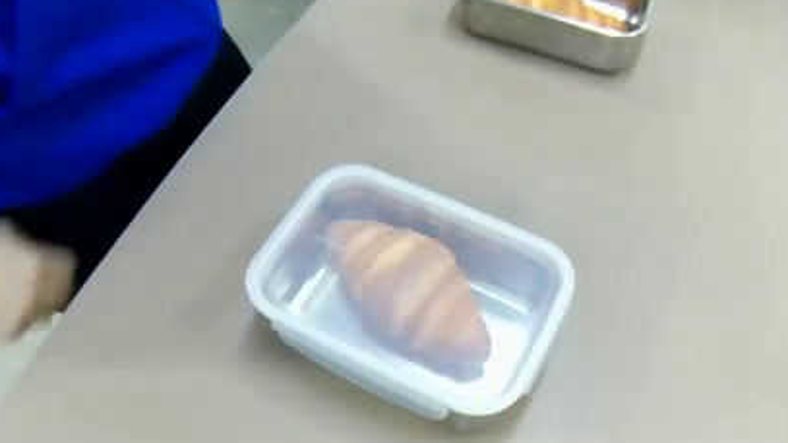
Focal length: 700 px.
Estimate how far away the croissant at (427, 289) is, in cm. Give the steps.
Physical size ≈ 7.6 cm
Edges: (362, 322), (463, 272)
Size in pixels = √((463 − 362)² + (322 − 272)²) = 113 px
Depth = focal length × physical size ÷ size in pixels = 700 × 7.6 ÷ 113 = 47.1 cm
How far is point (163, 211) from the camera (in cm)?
55.3
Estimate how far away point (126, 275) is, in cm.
52.6
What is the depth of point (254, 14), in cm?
210.7
